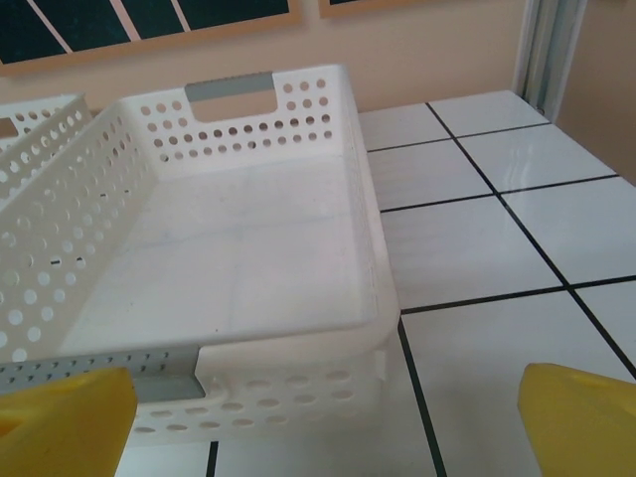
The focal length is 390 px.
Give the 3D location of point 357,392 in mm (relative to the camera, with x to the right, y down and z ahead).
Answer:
(15, 58, 153)

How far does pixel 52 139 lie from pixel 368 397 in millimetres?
350

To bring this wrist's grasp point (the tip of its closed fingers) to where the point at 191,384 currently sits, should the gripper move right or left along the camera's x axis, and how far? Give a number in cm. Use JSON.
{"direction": "left", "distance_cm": 4.3}

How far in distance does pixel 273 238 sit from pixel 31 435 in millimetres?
233

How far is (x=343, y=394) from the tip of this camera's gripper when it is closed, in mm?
66

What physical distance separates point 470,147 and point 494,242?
13.5 cm

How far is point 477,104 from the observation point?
427 mm

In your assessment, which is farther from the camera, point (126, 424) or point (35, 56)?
point (35, 56)

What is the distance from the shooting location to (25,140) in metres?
0.31

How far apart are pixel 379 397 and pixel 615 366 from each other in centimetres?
11.9

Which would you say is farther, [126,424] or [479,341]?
[479,341]

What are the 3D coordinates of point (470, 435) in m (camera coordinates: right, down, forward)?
(0.067, 0.085, 0.171)

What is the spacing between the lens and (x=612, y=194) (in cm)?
28.1

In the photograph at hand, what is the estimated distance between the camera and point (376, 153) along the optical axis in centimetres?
37.6

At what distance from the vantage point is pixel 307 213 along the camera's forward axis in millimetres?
311

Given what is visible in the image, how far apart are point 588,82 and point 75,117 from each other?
0.51m

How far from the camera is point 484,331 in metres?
0.21

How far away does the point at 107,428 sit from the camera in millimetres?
84

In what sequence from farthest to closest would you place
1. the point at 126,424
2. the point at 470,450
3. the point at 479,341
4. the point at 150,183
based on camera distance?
1. the point at 150,183
2. the point at 479,341
3. the point at 470,450
4. the point at 126,424

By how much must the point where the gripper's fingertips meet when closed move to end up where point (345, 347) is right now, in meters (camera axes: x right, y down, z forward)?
(0.006, -0.003, 0.026)

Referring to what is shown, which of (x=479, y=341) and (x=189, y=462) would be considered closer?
(x=189, y=462)

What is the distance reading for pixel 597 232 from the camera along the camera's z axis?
0.25 metres

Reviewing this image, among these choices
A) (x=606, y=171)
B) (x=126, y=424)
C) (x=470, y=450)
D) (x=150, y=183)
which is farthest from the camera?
(x=150, y=183)

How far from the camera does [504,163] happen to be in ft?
1.09

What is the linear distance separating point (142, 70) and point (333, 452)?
0.43 metres

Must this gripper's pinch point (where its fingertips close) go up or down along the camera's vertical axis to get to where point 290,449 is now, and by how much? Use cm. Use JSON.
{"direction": "down", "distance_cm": 6.0}

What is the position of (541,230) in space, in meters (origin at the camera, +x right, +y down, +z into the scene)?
(0.151, -0.009, 0.264)
